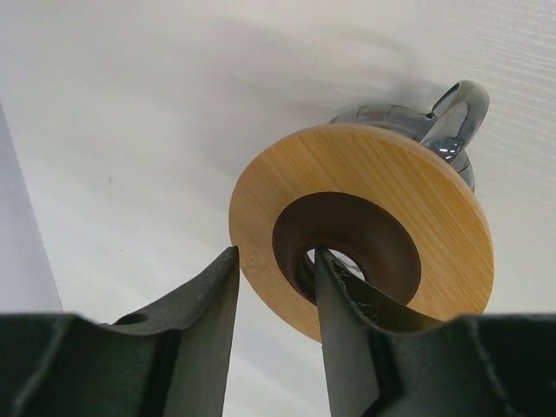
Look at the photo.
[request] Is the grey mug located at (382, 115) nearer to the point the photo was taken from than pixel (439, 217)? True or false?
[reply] False
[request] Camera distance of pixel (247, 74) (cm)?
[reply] 24.6 cm
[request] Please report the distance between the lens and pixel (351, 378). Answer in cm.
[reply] 7.2 cm
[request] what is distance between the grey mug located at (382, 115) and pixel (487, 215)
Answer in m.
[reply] 0.095 m
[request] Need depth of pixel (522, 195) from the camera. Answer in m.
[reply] 0.203 m
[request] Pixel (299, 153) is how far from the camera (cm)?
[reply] 13.8 cm
